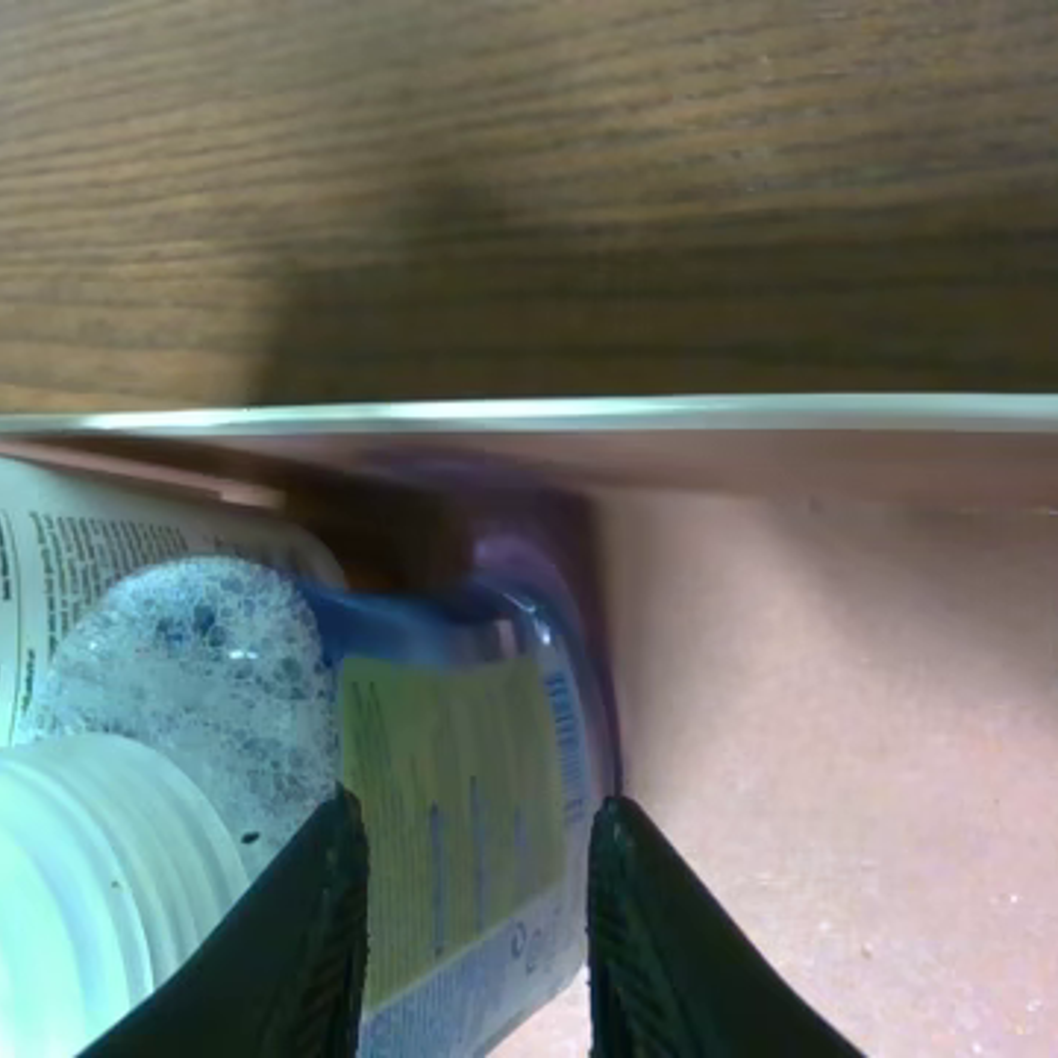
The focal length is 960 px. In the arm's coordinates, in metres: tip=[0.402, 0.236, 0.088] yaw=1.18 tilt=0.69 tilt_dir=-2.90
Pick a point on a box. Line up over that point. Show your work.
Box: at (985, 606)
Going straight down, the gripper lands at: (698, 759)
Gap right in the picture ≈ 0.050 m
Gap up in the picture ≈ 0.029 m
Picture right, in the arm's axes = (cos(yaw), sin(yaw)) = (cos(1.18), sin(1.18)) = (0.381, 0.925)
Picture up, in the arm's axes = (-sin(yaw), cos(yaw)) = (-0.925, 0.381)
Move = gap right × picture right + gap up × picture up = 0.050 × (0.381, 0.925) + 0.029 × (-0.925, 0.381) = (-0.008, 0.057) m
Goal = tip + move = (0.402, 0.236) + (-0.008, 0.057) = (0.394, 0.293) m
Distance to move = √((-0.008)² + 0.057²) = 0.058 m
Lined up to begin with (within 0.02 m)? 0.058 ≥ 0.02, so no
